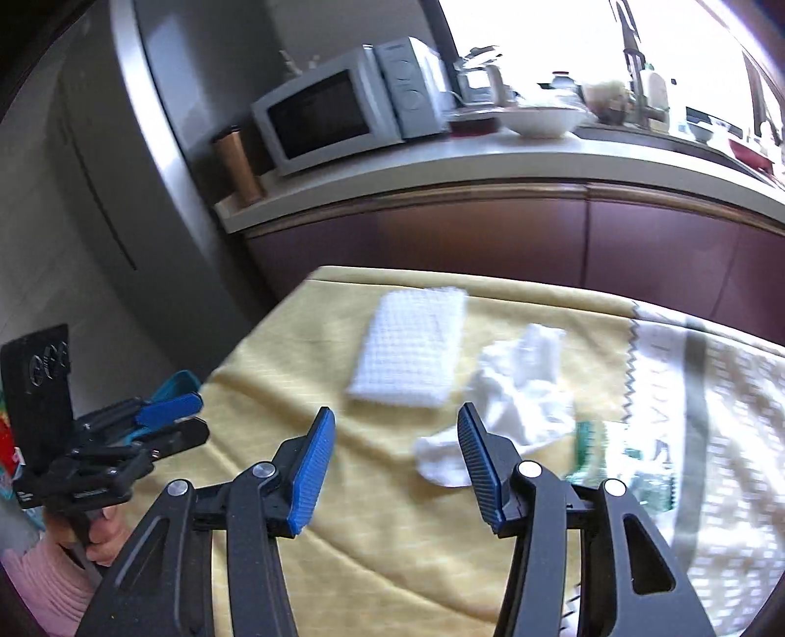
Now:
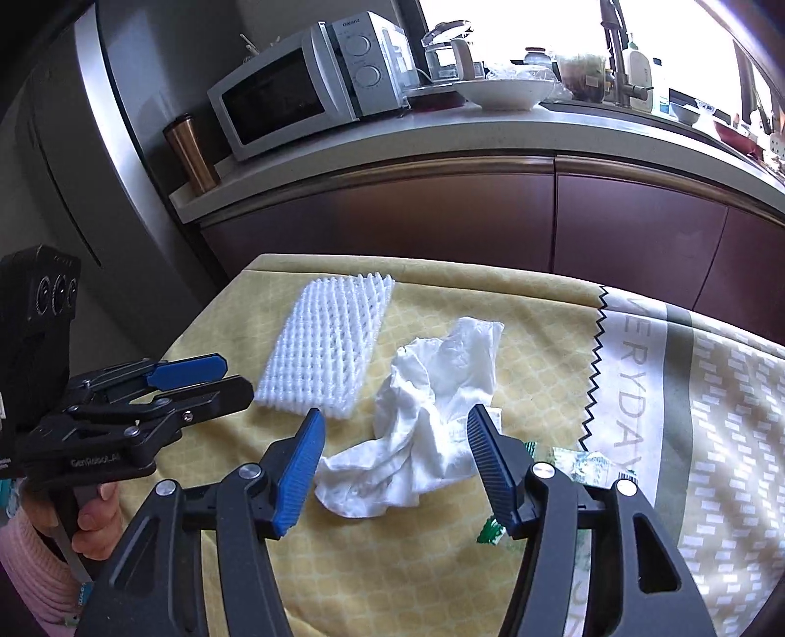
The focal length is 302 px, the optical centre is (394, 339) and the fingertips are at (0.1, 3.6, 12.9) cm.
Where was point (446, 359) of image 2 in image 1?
[520, 357]
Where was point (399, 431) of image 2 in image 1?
[493, 412]
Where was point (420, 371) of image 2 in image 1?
[503, 366]
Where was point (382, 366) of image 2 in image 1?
[465, 364]
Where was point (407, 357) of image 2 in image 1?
[493, 355]
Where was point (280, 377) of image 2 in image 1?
[374, 372]
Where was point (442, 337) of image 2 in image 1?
[516, 340]
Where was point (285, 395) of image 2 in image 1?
[381, 388]
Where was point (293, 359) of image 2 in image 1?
[384, 357]
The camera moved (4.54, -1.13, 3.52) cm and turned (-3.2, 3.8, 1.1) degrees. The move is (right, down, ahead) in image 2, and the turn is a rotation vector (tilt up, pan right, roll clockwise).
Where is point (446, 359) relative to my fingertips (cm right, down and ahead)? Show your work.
Same point in image 1: (520, 357)
Lens distortion: too large to triangulate
Depth ~ 16.2 cm
Right of the camera = (x - centre x) * depth / focal length = (446 - 394) * 16.2 / 302 = 2.8 cm
Down from the camera = (y - centre y) * depth / focal length = (359 - 339) * 16.2 / 302 = 1.1 cm
Offset = (right, down, depth) - fingertips = (2.8, 1.1, 16.2) - (0.1, 3.6, 12.9) = (2.7, -2.5, 3.3) cm
Between the fingers? no
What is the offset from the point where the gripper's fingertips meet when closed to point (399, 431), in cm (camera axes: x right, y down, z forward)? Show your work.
Same point in image 1: (493, 412)
Lens distortion: too large to triangulate
Depth ~ 13.6 cm
Right of the camera ~ 0.3 cm
Down from the camera ~ 4.3 cm
Offset = (right, down, depth) - fingertips = (0.3, 4.3, 13.6) - (0.1, 3.6, 12.9) = (0.2, 0.7, 0.7) cm
Between the fingers? yes
